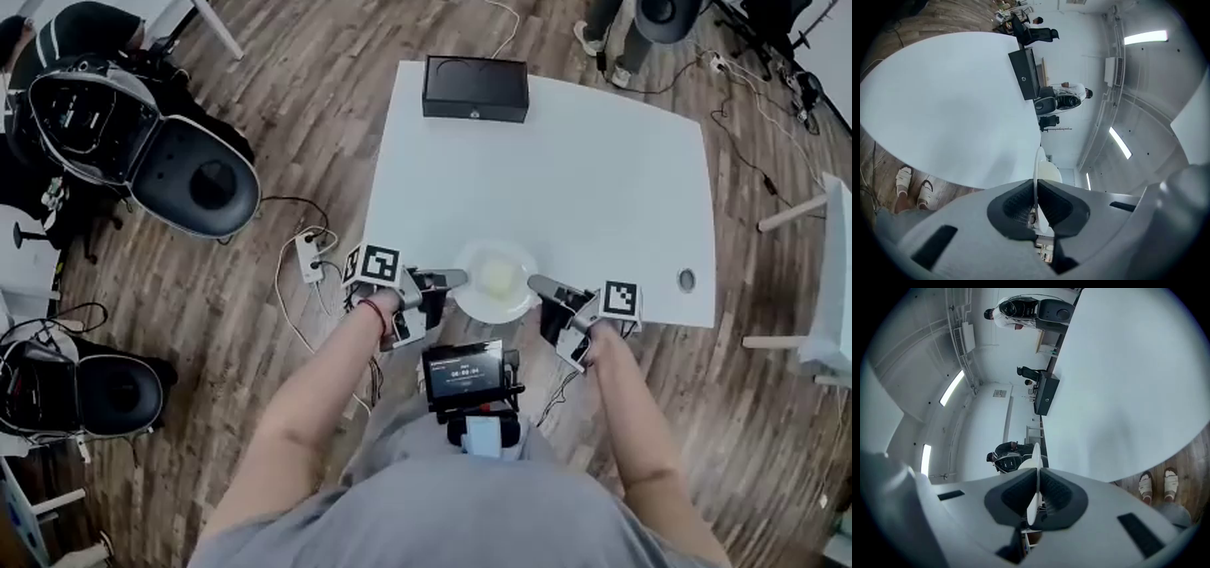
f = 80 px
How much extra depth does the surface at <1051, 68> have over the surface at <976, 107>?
Approx. 186 cm.

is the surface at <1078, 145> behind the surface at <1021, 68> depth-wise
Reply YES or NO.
YES.

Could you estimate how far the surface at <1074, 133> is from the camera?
Approx. 322 cm.

